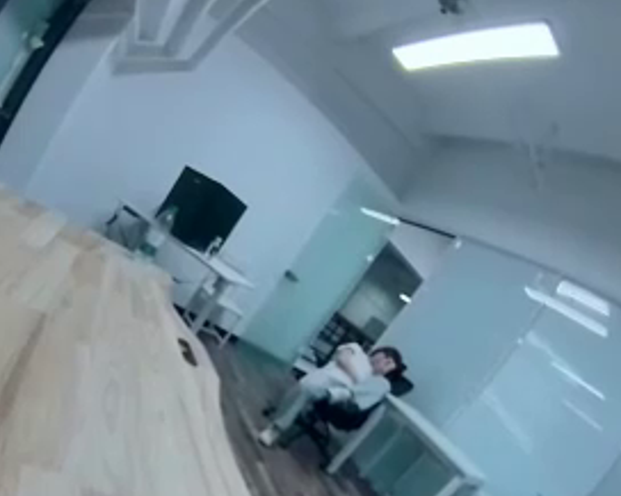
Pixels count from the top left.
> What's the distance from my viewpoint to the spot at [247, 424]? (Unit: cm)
221.2 centimeters
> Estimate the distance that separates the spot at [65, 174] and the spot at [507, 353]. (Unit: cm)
414.0 centimeters
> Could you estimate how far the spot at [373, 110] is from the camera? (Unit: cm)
428.3 centimeters
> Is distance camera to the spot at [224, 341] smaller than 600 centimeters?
yes
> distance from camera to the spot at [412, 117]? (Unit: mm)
4484 millimeters
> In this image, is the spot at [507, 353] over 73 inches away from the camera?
yes
